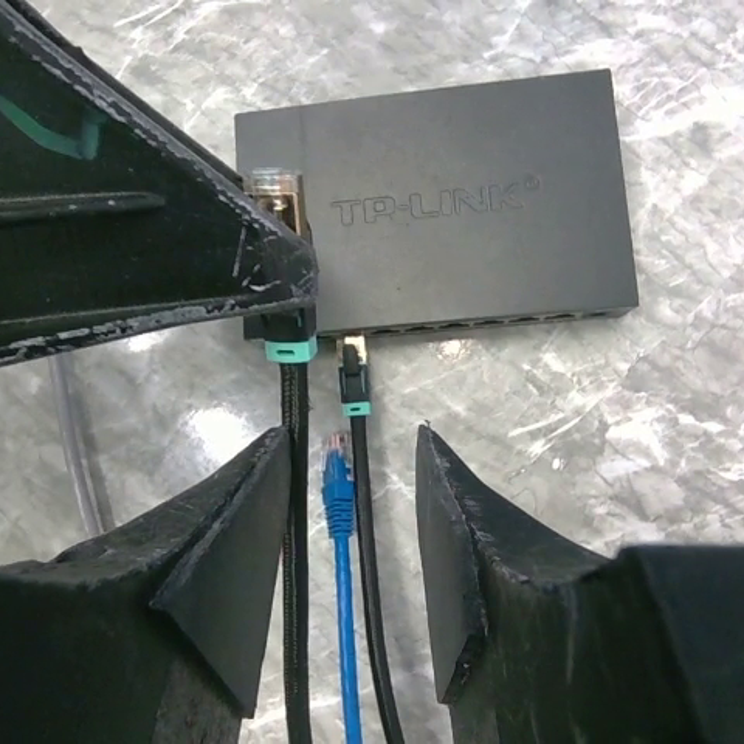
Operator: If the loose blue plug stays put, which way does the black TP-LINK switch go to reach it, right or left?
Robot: Left.
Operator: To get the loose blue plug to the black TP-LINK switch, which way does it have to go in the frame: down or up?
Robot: Up.
